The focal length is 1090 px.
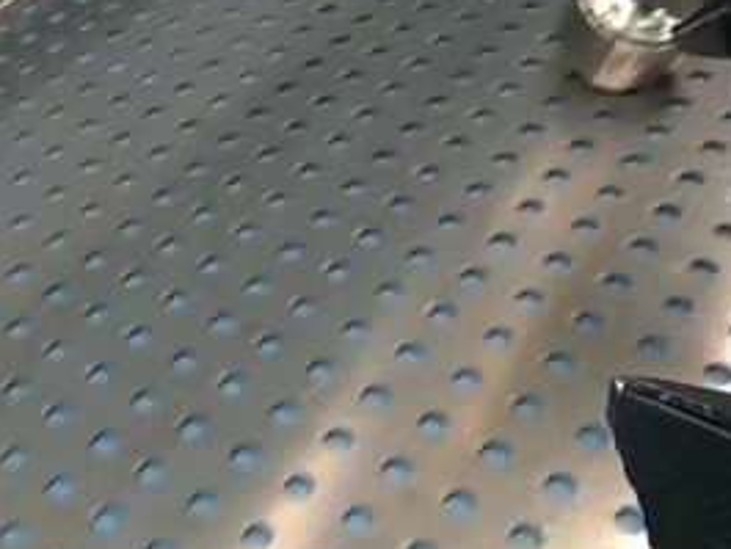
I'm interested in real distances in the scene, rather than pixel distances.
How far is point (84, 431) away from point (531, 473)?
0.314 feet

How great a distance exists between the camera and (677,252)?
27.5cm

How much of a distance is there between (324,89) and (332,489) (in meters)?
0.138

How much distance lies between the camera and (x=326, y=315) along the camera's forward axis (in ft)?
0.856

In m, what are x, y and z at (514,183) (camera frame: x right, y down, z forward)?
(0.037, -0.023, 0.293)

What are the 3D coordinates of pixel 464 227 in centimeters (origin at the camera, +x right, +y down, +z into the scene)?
(2.4, -1.2, 28.1)

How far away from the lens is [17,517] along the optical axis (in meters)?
0.221

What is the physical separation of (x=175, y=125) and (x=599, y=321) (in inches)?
5.18

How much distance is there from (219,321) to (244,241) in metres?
0.026

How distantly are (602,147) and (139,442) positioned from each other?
148 millimetres

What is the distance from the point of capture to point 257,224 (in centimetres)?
28.3

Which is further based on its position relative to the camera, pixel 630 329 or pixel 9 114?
pixel 9 114

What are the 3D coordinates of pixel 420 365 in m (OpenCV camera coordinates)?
(0.012, 0.021, 0.250)

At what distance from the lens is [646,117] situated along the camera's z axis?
1.027ft

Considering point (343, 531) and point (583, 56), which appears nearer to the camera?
point (343, 531)

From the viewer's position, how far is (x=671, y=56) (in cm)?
31.5

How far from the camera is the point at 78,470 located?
0.229 metres

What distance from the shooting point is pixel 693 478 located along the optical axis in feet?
0.318

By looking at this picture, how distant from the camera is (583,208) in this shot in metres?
0.286

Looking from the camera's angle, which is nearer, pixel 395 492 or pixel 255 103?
pixel 395 492

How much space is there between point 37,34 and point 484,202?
16.3 centimetres
